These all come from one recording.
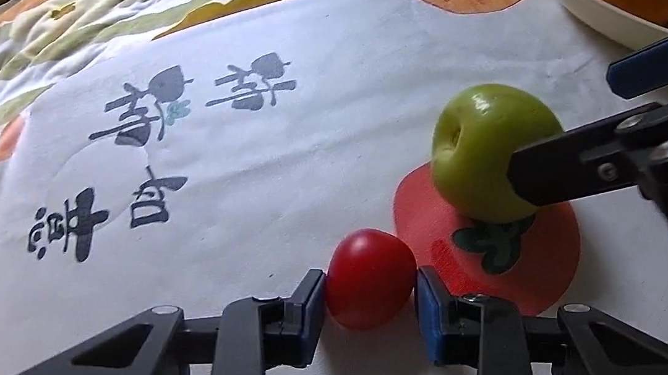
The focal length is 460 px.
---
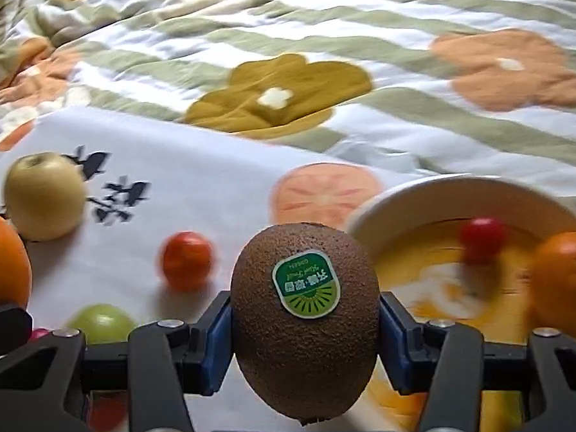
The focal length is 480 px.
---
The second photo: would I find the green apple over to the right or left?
left

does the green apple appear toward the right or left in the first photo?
right

